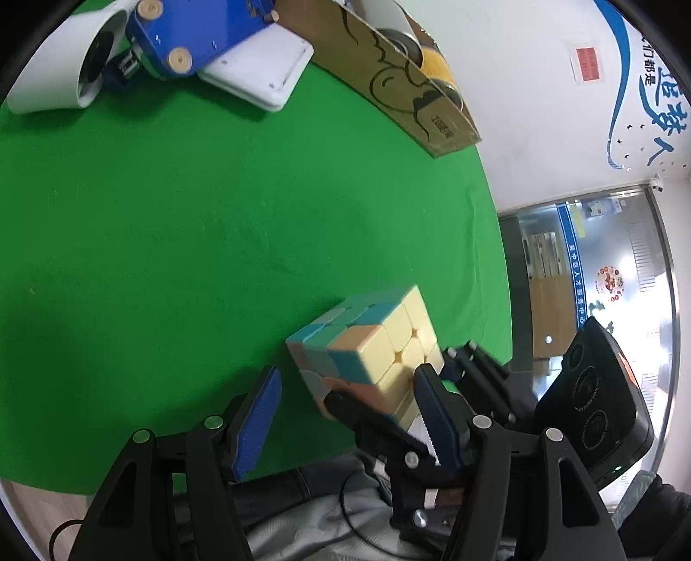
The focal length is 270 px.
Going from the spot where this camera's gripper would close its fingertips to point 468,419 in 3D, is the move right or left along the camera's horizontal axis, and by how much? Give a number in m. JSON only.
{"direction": "right", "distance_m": 0.040}

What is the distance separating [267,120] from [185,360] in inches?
6.22

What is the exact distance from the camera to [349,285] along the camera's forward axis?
0.185 meters

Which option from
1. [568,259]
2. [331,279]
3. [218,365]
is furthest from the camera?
[568,259]

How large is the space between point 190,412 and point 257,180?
0.432 feet

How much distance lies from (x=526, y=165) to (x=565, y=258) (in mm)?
999

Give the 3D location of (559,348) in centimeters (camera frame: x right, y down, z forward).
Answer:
(196.6, 46.5, 181.8)

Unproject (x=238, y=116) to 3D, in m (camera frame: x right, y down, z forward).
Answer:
(-0.068, -0.117, 0.131)

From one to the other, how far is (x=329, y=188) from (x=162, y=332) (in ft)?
0.476

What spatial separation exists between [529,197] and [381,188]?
8.412 feet

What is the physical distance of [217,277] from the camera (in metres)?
0.120

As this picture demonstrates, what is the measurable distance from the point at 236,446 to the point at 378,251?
181mm

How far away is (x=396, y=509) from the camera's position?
0.088 meters

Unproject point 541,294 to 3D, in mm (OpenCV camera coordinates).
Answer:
(1864, -36, 2025)

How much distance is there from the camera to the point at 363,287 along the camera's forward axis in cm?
19.6

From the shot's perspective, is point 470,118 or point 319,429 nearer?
point 319,429

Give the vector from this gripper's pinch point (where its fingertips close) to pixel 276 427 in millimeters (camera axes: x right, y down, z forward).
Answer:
(-38, 37, 2)

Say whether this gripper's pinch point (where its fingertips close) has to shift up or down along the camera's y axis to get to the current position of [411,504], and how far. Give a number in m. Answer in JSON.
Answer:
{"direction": "down", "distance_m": 0.052}

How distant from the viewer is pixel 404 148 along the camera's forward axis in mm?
276

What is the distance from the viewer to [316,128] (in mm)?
178

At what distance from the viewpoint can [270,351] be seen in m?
0.137

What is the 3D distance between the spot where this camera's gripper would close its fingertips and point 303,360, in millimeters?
23

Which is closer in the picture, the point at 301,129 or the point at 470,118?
the point at 301,129

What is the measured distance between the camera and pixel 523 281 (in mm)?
2188

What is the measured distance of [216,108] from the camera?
0.119 m

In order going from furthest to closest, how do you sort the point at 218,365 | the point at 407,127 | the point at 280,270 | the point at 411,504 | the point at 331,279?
the point at 407,127, the point at 331,279, the point at 280,270, the point at 218,365, the point at 411,504

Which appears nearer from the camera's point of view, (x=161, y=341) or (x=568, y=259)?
(x=161, y=341)
